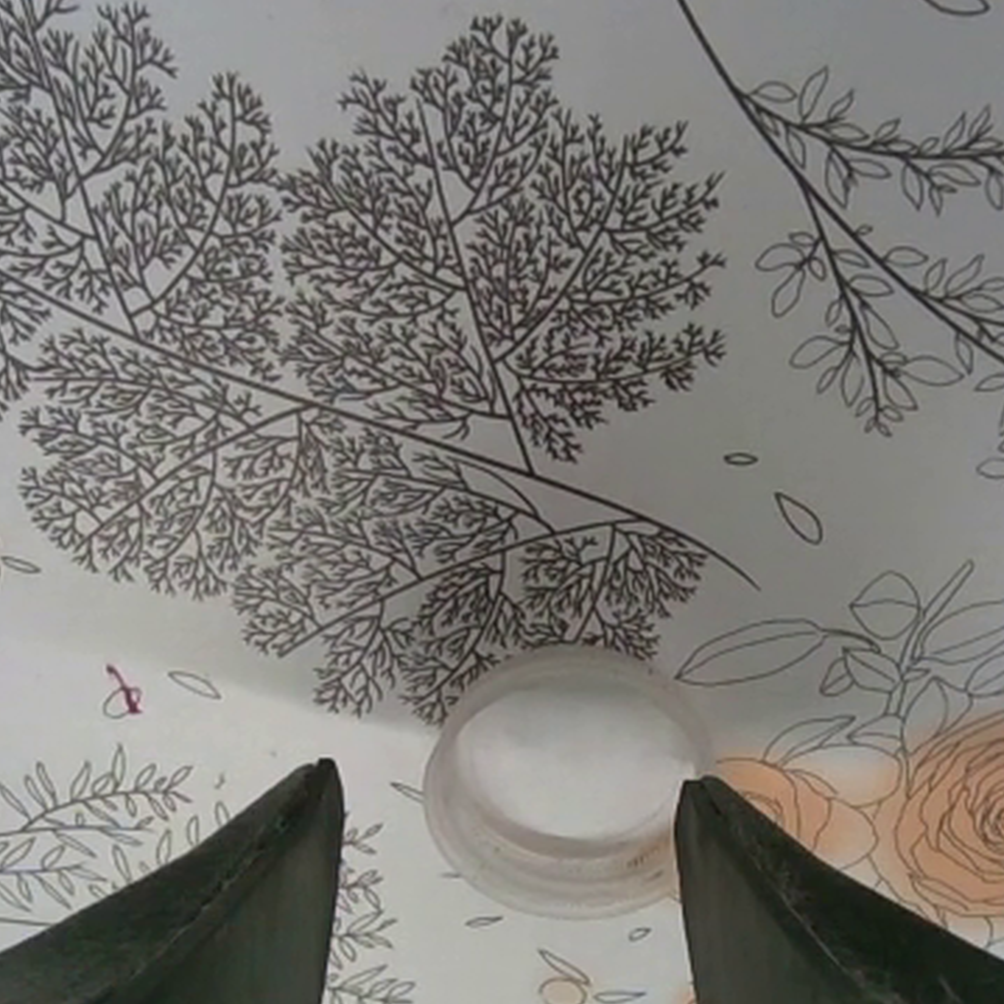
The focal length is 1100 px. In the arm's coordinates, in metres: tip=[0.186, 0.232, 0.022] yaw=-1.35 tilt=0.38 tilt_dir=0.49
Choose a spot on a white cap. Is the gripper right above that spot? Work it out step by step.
White cap: at (563, 778)
Where the gripper would land: (518, 739)
Gap right in the image ≈ 0.007 m
Gap up in the image ≈ -0.007 m
Image right, in the arm's axes = (cos(yaw), sin(yaw)) = (cos(-1.35), sin(-1.35)) = (0.219, -0.976)
Image up, in the arm's axes = (-sin(yaw), cos(yaw)) = (0.976, 0.219)
Move = gap right × image right + gap up × image up = 0.007 × (0.219, -0.976) + (-0.007) × (0.976, 0.219) = (-0.005, -0.008) m
Goal = tip + move = (0.186, 0.232) + (-0.005, -0.008) = (0.181, 0.224) m
Distance to move = √((-0.005)² + (-0.008)²) = 0.009 m
Lined up (within 0.02 m)? 0.009 < 0.02, so yes
